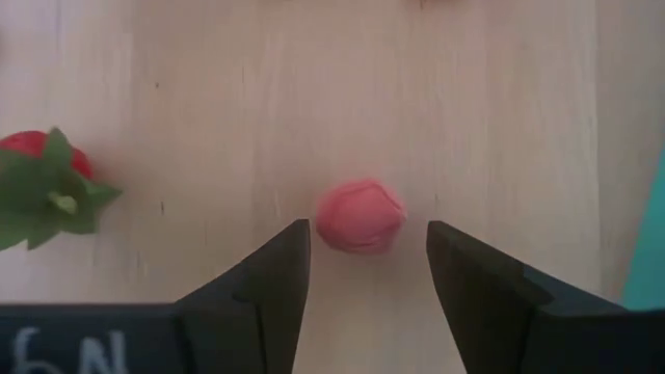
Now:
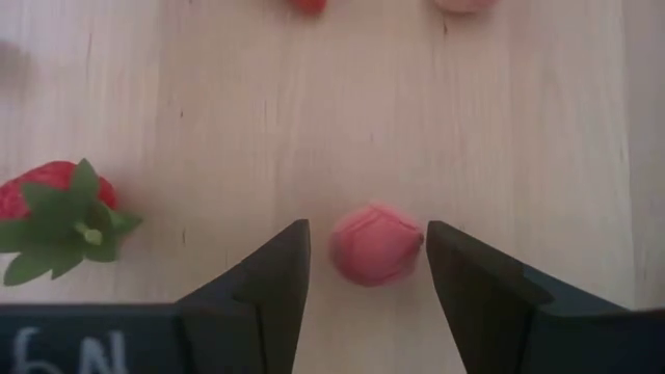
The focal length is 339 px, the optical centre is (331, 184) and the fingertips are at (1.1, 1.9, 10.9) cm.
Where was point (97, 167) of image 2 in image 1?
[70, 137]
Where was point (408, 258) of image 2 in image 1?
[393, 229]
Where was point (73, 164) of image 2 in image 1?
[44, 134]
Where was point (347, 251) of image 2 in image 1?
[333, 221]
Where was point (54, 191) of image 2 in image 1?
[26, 161]
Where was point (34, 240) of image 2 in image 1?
[8, 209]
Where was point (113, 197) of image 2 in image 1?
[88, 168]
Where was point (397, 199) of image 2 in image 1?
[377, 173]
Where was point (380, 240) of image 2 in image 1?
[361, 211]
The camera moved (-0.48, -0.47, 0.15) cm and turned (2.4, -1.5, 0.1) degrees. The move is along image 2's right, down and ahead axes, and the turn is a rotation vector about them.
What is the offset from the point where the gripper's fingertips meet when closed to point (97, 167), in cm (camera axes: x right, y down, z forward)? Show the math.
In image 1: (70, 137)
Lens distortion: small, but the shift is too small to rely on once the turn is undone
Depth: about 12.3 cm
Right of the camera = (x - centre x) * depth / focal length = (97 - 331) * 12.3 / 339 = -8.5 cm
Down from the camera = (y - centre y) * depth / focal length = (167 - 184) * 12.3 / 339 = -0.6 cm
From the fingertips = (right, down, depth) - fingertips = (-8.5, -0.6, 12.3) - (1.1, 1.9, 10.9) = (-9.6, -2.5, 1.4) cm
Between the fingers? no
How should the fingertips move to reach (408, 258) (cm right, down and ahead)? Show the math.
In image 1: (393, 229)
Lens distortion: small
Without the rotation = (393, 229) rotated by (-2.4, 1.5, -0.1) degrees = (403, 244)
Disparity in y = 244 - 258 = -14 px
Pixels from centre = 244 - 184 = 60 px
Depth = (focal length * move down - pixels from centre * move ahead) / disparity = (339 * (-0.47) - 60 * 0.15) / (-14) = (-159.33 - 9) / (-14) = -168.33 / (-14) = 12.0 cm
Right of the camera = (x - centre x) * depth / focal length = (408 - 331) * 12.0 / 339 = 2.7 cm
Down from the camera = (y - centre y) * depth / focal length = (258 - 184) * 12.0 / 339 = 2.6 cm
From the fingertips = (right, down, depth) - fingertips = (2.7, 2.6, 12.0) - (1.1, 1.9, 10.9) = (1.6, 0.7, 1.1) cm
Between the fingers? maybe
